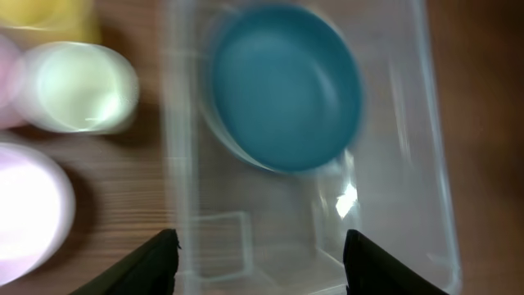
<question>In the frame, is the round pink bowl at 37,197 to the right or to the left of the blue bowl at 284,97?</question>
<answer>left</answer>
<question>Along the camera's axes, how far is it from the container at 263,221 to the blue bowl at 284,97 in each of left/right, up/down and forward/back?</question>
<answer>right: 2.8 cm, up: 16.3 cm and forward: 1.1 cm</answer>
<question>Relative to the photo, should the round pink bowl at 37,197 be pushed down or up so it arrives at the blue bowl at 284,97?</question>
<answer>up</answer>
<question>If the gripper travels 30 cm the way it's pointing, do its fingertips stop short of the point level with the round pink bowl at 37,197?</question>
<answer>nope</answer>
